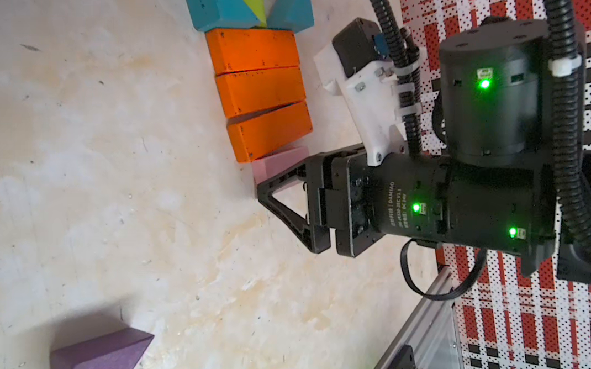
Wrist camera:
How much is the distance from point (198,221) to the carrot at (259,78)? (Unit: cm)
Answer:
12 cm
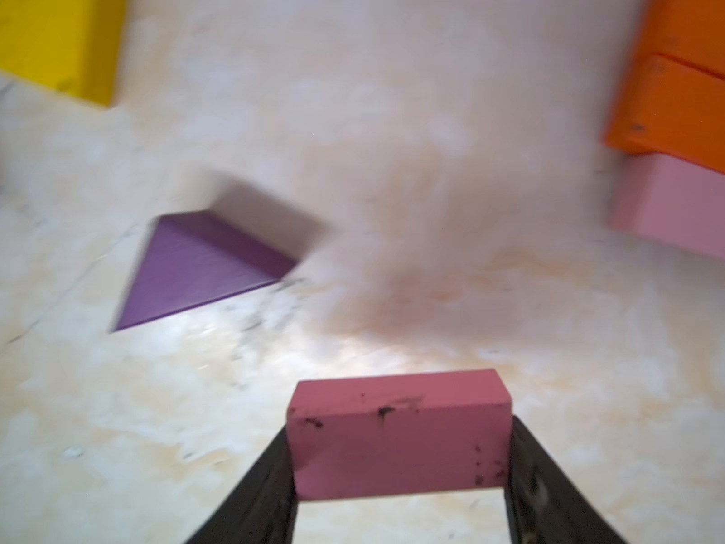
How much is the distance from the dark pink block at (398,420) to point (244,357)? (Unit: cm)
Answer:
8 cm
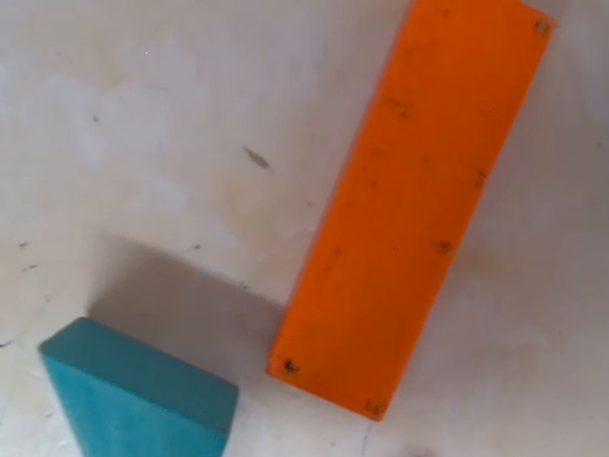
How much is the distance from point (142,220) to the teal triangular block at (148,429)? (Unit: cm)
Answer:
5 cm
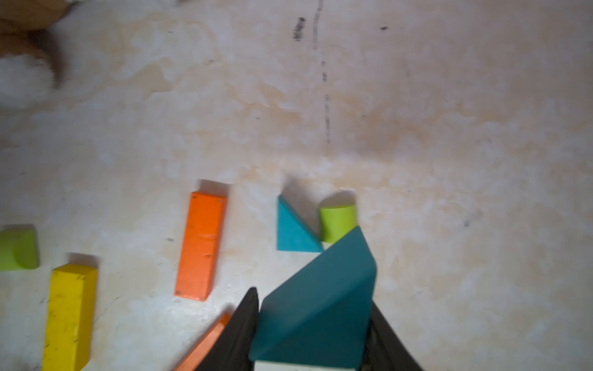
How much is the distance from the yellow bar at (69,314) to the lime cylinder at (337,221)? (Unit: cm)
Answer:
25 cm
